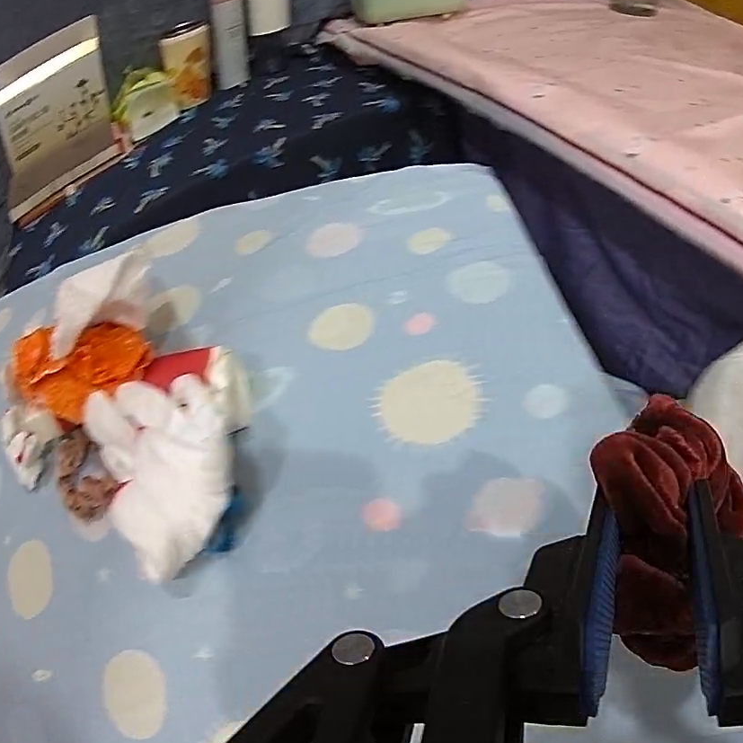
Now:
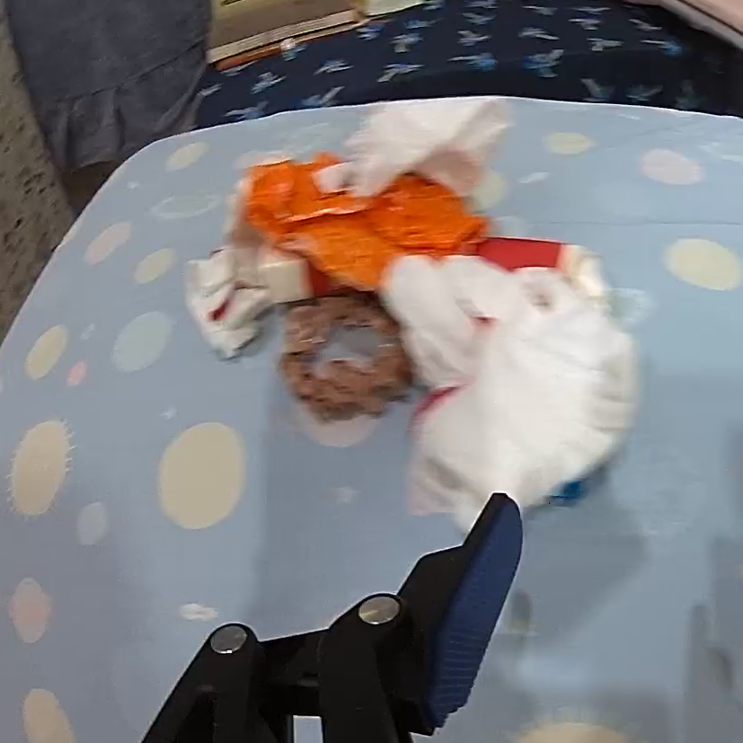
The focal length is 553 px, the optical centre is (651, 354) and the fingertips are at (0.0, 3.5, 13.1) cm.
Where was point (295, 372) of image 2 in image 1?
[65, 490]
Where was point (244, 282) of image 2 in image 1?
[24, 431]
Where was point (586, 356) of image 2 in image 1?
[198, 440]
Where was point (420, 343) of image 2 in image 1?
[110, 456]
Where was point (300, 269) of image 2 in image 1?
[50, 415]
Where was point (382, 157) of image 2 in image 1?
[64, 325]
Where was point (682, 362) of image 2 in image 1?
[312, 421]
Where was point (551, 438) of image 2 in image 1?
[182, 507]
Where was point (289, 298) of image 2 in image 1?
[54, 436]
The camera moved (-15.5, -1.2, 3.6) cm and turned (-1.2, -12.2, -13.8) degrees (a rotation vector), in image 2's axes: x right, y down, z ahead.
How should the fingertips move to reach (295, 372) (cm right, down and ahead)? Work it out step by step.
In image 1: (65, 490)
Lens distortion: too large to triangulate
Depth: about 21.3 cm
Right of the camera: about -16.2 cm
Down from the camera: about 0.8 cm
From the fingertips = (right, down, depth) - fingertips = (-16.2, 0.8, 21.3) - (0.0, 3.5, 13.1) = (-16.2, -2.7, 8.2) cm
Between the fingers? no
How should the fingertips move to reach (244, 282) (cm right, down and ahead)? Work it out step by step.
In image 1: (24, 431)
Lens distortion: too large to triangulate
Depth: about 20.8 cm
Right of the camera: about -19.2 cm
Down from the camera: about -3.4 cm
From the fingertips = (right, down, depth) - fingertips = (-19.2, -3.4, 20.8) - (0.0, 3.5, 13.1) = (-19.2, -6.9, 7.7) cm
Between the fingers? no
